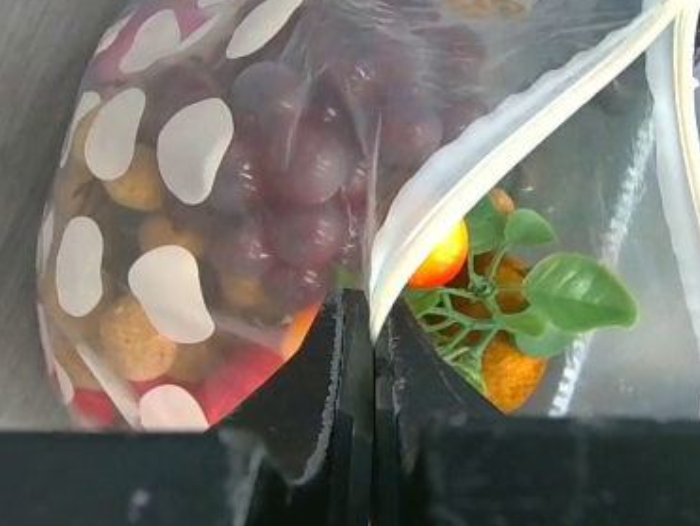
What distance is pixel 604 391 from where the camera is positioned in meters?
0.57

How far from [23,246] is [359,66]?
19.8 centimetres

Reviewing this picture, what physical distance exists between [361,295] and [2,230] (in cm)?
21.9

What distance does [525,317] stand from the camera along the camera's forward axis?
0.21 meters

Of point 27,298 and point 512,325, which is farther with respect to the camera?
point 27,298

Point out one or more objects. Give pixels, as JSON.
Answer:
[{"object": "whitish zipper strip", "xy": [536, 121]}]

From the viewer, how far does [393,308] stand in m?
0.13

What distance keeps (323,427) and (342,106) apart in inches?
3.94

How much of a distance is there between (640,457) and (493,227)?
0.625ft

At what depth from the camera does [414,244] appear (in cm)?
12.8

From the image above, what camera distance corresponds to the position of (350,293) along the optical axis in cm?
14.2

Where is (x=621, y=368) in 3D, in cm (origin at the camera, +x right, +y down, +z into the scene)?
(21.4, 8.3, 57.8)

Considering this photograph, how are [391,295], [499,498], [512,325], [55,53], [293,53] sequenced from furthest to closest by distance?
[55,53]
[512,325]
[293,53]
[391,295]
[499,498]

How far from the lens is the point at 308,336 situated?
11.8cm

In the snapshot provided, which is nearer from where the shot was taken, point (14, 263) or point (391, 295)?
point (391, 295)

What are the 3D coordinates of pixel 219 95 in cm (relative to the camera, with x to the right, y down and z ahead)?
(-3.4, -4.5, 19.6)

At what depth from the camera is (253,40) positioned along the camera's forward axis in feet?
0.66

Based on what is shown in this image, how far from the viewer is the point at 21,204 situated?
30.7 cm
